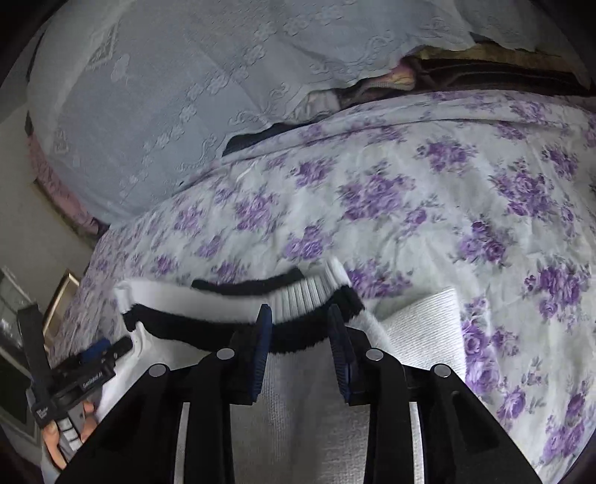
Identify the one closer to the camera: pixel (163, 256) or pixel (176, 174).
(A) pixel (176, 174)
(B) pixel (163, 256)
(B) pixel (163, 256)
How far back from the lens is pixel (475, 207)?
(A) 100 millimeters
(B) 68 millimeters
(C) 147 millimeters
(C) 147 millimeters
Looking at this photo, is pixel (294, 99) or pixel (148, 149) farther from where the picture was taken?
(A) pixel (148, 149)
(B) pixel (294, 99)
(A) pixel (148, 149)
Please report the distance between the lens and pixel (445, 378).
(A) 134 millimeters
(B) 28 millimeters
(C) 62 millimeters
(C) 62 millimeters
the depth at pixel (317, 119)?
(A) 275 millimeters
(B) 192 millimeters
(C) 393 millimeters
(C) 393 millimeters
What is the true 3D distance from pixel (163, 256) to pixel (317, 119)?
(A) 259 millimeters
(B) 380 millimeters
(B) 380 millimeters
